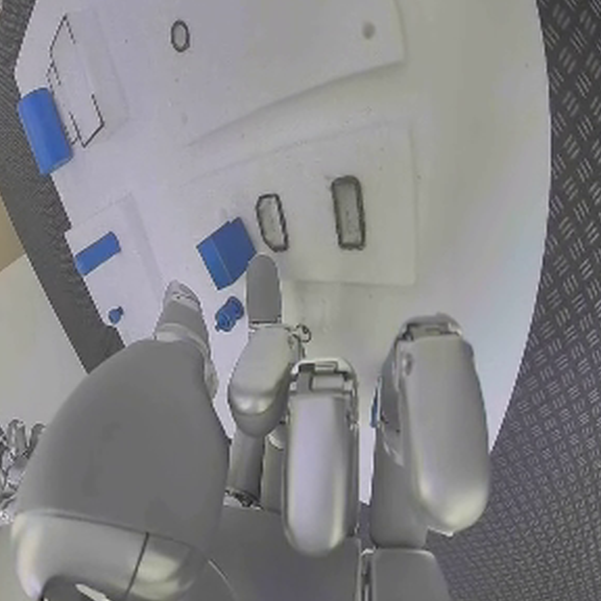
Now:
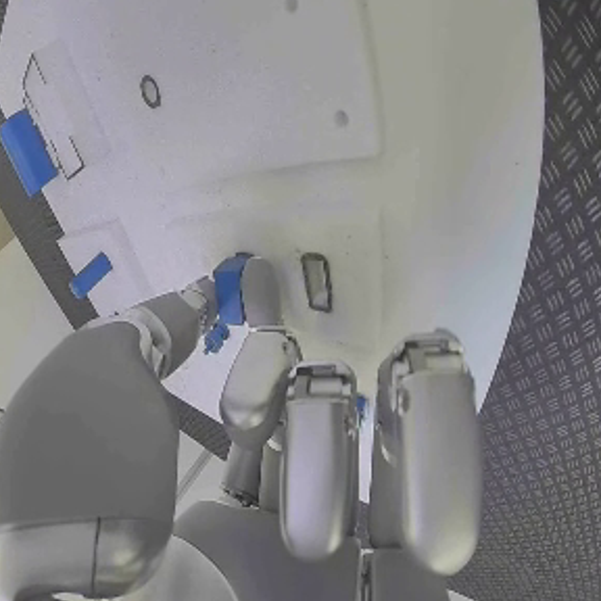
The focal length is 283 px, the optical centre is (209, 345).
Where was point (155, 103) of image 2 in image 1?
[184, 47]
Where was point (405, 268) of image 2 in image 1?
[438, 182]
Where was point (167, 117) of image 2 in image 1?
[195, 59]
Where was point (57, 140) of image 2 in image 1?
[77, 108]
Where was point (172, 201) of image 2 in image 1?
[191, 155]
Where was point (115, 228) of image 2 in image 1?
[127, 203]
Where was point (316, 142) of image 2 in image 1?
[344, 56]
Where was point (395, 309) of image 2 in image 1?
[430, 236]
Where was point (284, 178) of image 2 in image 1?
[312, 103]
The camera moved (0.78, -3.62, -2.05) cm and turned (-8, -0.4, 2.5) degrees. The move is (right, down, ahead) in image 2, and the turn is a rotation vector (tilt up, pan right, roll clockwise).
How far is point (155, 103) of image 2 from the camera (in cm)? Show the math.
In image 1: (184, 47)
Lens distortion: too large to triangulate
Estimated depth ≈ 10.6 cm
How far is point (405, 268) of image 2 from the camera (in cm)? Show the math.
In image 1: (438, 182)
Lens distortion: too large to triangulate
Estimated depth ≈ 8.6 cm
